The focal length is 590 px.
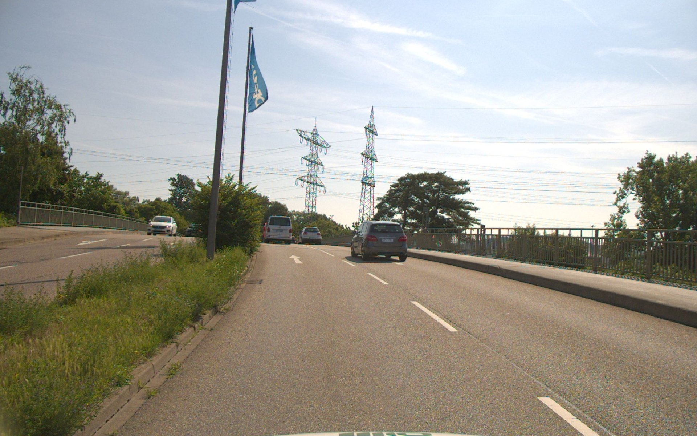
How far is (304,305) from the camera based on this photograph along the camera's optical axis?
10.7 metres

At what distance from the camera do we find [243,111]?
3196 centimetres

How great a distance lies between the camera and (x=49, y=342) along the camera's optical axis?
5870 mm

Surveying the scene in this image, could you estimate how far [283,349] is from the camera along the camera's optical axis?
7101mm

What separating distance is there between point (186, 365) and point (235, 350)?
2.51 feet

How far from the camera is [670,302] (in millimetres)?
9384

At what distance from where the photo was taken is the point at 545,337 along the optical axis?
788 cm

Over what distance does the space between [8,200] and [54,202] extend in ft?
16.8

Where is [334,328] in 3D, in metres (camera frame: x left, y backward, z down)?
(0.27, -8.36, 1.55)

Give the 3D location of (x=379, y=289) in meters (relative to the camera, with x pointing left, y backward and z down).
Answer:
(-0.57, -13.33, 1.61)

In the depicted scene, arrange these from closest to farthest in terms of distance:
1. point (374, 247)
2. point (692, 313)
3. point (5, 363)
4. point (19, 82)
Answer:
point (5, 363) → point (692, 313) → point (374, 247) → point (19, 82)

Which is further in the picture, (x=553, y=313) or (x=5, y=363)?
(x=553, y=313)

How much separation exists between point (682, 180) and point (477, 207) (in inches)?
830

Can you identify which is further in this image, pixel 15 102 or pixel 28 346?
pixel 15 102

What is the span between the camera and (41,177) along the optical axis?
32.6 meters

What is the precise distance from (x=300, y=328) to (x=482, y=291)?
5712mm

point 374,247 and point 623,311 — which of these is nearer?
point 623,311

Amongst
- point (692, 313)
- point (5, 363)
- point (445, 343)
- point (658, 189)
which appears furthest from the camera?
point (658, 189)

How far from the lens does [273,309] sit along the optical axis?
33.3 ft

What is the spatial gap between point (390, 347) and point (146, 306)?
11.5 ft

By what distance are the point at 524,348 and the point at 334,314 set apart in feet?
11.5

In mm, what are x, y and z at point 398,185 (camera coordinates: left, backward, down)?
(-4977, -65499, -3067)

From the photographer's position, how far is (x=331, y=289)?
42.8 feet
